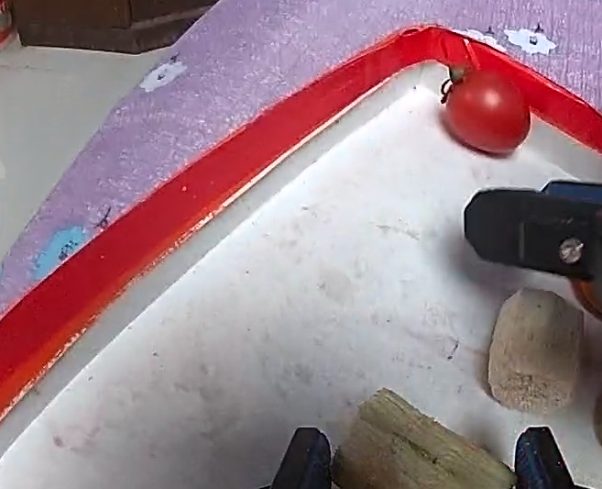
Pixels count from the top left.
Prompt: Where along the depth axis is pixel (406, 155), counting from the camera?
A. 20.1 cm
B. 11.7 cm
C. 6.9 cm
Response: A

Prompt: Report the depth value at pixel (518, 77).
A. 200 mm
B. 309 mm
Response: A

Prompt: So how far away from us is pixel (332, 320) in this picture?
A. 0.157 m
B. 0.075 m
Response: A

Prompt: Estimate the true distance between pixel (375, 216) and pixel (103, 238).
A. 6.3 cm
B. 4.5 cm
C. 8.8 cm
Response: C

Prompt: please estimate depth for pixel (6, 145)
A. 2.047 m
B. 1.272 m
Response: B

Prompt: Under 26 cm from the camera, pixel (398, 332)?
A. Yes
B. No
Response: A

